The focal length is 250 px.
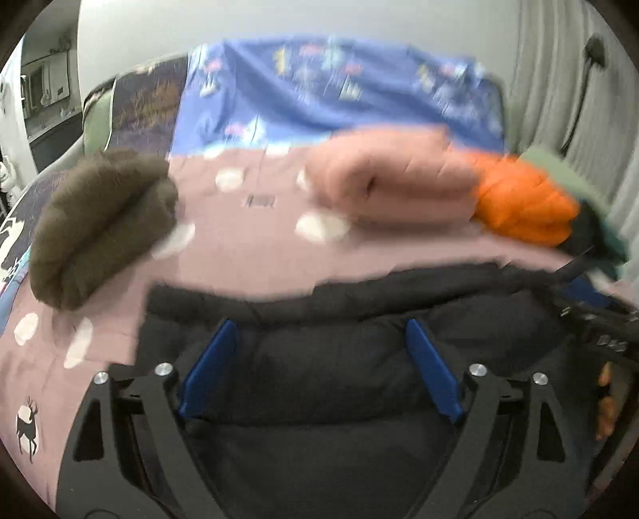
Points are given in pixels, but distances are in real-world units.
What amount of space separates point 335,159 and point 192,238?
20.3cm

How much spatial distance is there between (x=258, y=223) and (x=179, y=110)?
0.826 meters

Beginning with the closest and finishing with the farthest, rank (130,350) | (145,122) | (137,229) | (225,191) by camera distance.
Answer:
(130,350)
(137,229)
(225,191)
(145,122)

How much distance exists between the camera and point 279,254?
26.7 cm

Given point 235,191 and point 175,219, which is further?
point 235,191

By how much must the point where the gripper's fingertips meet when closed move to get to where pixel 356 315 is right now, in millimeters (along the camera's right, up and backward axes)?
(25, -7, -29)

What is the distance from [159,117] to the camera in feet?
2.501

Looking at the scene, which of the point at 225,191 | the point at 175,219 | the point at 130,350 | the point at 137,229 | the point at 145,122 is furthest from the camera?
the point at 145,122

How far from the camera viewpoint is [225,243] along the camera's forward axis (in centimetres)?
27.8

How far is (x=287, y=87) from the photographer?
78.3 centimetres

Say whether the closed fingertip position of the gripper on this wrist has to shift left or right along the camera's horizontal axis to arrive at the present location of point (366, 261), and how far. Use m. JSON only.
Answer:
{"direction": "right", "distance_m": 0.052}

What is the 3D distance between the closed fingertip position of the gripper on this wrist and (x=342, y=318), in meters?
0.034

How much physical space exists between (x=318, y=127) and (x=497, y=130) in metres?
0.874

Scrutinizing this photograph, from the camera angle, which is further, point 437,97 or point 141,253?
point 437,97

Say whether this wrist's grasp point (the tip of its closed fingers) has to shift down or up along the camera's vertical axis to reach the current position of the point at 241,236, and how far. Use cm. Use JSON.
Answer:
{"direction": "up", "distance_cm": 5.4}

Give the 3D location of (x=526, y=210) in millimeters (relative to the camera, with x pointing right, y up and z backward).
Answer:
(312, 65, -268)

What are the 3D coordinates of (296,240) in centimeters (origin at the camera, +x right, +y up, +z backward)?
(-2.7, 1.5, -28.5)

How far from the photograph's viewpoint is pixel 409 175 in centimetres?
26.6

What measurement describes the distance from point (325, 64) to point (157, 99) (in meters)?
0.732

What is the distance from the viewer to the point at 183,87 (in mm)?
733

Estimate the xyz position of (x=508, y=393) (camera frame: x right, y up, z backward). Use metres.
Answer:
(0.065, -0.049, -0.055)

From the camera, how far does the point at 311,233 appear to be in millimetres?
294

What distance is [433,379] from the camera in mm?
81

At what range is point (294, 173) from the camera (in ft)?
1.895

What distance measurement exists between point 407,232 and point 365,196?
7.8cm

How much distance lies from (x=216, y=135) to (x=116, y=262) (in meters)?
0.693

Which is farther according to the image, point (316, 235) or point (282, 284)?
point (316, 235)
